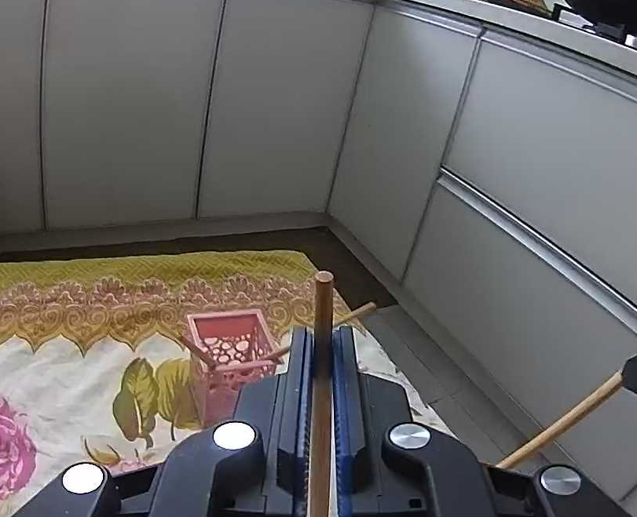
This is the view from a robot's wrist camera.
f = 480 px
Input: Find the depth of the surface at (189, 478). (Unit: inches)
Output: Around 2.7 in.
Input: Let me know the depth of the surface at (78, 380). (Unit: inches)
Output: Roughly 18.8 in.
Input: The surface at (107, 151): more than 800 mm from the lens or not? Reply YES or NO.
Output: YES.
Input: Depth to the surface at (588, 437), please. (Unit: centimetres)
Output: 75.4 cm from the camera.
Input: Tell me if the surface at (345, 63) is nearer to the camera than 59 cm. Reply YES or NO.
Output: NO.
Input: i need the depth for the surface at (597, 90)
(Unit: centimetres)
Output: Around 67.5 cm.
